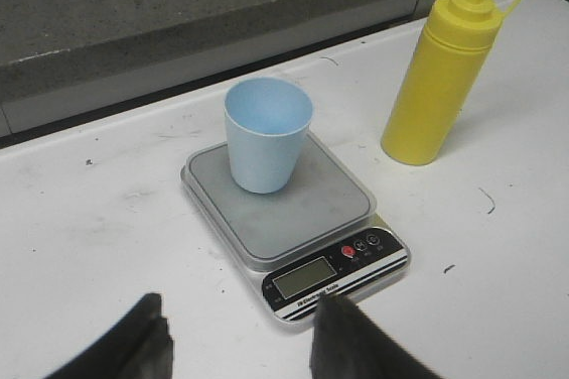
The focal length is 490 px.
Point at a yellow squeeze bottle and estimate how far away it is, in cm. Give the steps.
Location: (462, 25)
Opposite edges: (414, 53), (471, 85)
Size in pixels = √((471 - 414)² + (85 - 53)²) = 65 px
Physical size ≈ 6.1 cm
Depth = focal length × physical size / size in pixels = 490 × 6.1 / 65 = 46.0 cm
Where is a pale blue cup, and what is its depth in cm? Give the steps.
Location: (268, 111)
Opposite edges: (268, 78), (268, 192)
Size in pixels = 192 - 78 = 114 px
Physical size ≈ 9.9 cm
Depth = focal length × physical size / size in pixels = 490 × 9.9 / 114 = 42.6 cm
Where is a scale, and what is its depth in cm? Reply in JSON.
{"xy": [308, 240], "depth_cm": 42.8}
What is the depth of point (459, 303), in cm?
43.9
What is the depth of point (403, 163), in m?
0.550
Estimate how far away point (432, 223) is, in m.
0.498
